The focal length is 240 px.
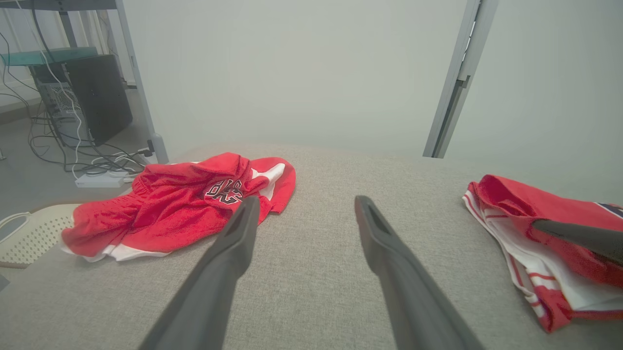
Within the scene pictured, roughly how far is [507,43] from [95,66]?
6.064 feet

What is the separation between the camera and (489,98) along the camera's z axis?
66.4 centimetres

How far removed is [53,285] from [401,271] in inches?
12.26

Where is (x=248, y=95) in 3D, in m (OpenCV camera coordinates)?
(-0.199, -0.287, 0.753)

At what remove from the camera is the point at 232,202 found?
0.850 ft

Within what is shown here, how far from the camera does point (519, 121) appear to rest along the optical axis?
0.676 m

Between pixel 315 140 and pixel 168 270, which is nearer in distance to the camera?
pixel 168 270

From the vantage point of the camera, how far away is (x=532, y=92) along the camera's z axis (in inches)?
24.95

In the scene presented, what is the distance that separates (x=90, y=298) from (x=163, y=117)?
791 mm

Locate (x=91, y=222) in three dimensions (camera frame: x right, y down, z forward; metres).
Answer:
(-0.203, 0.034, 0.213)

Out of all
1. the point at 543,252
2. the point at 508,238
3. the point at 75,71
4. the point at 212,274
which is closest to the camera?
the point at 212,274

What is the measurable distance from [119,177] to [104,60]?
825 mm

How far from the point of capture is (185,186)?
0.841ft

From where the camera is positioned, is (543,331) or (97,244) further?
(97,244)

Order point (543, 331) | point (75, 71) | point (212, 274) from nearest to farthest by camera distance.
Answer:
1. point (212, 274)
2. point (543, 331)
3. point (75, 71)

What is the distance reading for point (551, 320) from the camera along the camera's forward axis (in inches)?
7.10

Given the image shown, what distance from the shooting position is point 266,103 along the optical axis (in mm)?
757

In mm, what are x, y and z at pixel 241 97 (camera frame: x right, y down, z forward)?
(-222, -283, 759)

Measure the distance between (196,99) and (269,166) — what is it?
1.974 feet

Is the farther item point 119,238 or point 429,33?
point 429,33

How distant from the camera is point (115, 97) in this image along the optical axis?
152.9 centimetres

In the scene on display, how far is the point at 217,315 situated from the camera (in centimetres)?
6.3

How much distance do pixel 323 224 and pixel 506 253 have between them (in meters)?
0.194
